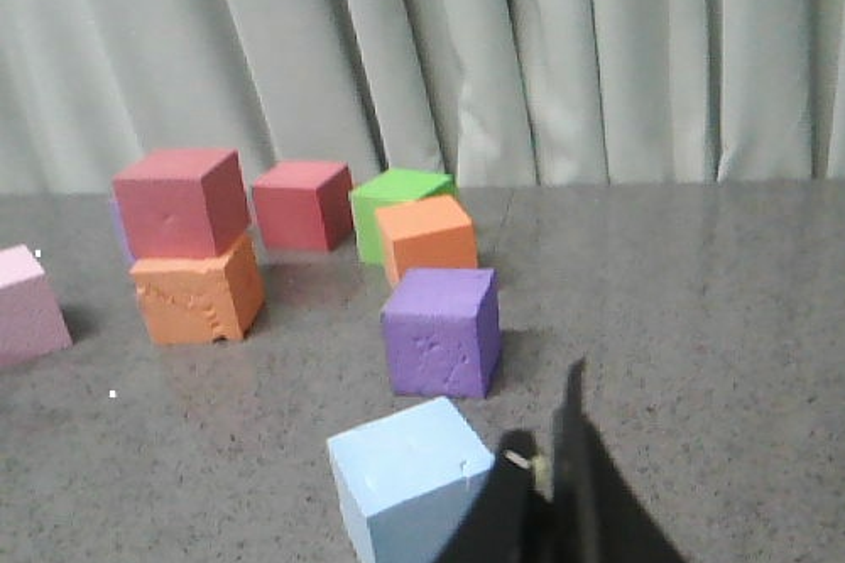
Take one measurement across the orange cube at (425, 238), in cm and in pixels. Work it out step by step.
Actual size: about 6.4 cm
Opposite edges: (383, 247), (473, 228)
Apparent size = sqrt((473 - 383)^2 + (247 - 228)^2) = 92 px
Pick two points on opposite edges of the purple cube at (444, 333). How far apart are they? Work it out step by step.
Actual size: about 7.3 cm
Opposite edges: (384, 333), (499, 333)
Apparent size = 499 - 384 = 115 px
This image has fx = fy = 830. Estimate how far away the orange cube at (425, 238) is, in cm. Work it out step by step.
Depth = focal length * actual size / apparent size = 830 * 6.4 / 92 = 57.7 cm
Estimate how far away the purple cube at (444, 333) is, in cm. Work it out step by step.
Depth = focal length * actual size / apparent size = 830 * 7.3 / 115 = 52.7 cm
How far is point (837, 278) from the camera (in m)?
0.620
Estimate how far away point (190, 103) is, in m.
0.822
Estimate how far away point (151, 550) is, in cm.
41.6
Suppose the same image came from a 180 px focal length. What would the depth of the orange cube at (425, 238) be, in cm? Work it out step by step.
Depth = focal length * actual size / apparent size = 180 * 6.4 / 92 = 12.5 cm
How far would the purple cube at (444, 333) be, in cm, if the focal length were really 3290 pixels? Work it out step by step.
Depth = focal length * actual size / apparent size = 3290 * 7.3 / 115 = 208.8 cm
